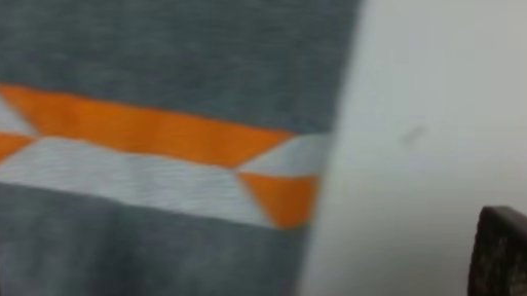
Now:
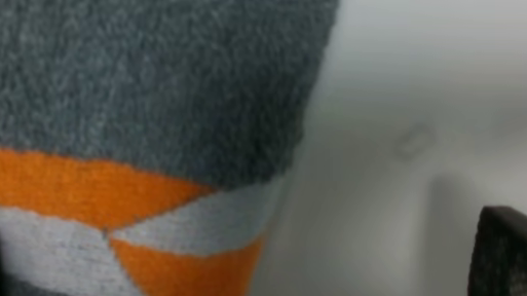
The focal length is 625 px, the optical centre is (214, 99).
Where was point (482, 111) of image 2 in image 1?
[454, 104]
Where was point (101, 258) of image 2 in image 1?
[230, 186]
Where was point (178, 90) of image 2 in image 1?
[270, 87]
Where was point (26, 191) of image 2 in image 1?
[188, 148]
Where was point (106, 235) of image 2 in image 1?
[234, 171]
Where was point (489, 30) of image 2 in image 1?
[451, 53]
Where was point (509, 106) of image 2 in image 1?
[470, 100]
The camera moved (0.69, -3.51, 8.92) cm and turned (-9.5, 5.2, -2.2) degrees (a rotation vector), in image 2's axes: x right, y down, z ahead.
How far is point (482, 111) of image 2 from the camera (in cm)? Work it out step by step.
Match in image 1: (454, 104)
Lens distortion: small
With the camera's turn undone = (454, 104) rotated by (9.5, -5.2, 2.2) degrees = (395, 9)
Parallax in y = 9 − 111 = -102 px
Pixels from centre = 9 − 99 = -90 px
Depth = (focal length × move down − pixels from centre × move ahead) / parallax = (625 × (-3.51) − (-90) × 8.92) / (-102) = (-2193.75 − (-802.8)) / (-102) = -1390.95 / (-102) = 13.6 cm
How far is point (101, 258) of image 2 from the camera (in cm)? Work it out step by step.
Match in image 1: (230, 186)
Lens distortion: small
With the camera's turn undone = (230, 186) rotated by (9.5, -5.2, 2.2) degrees = (172, 81)
Parallax in y = 81 − 258 = -177 px
Pixels from centre = 81 − 99 = -18 px
Depth = (focal length × move down − pixels from centre × move ahead) / parallax = (625 × (-3.51) − (-18) × 8.92) / (-177) = (-2193.75 − (-160.56)) / (-177) = -2033.19 / (-177) = 11.5 cm
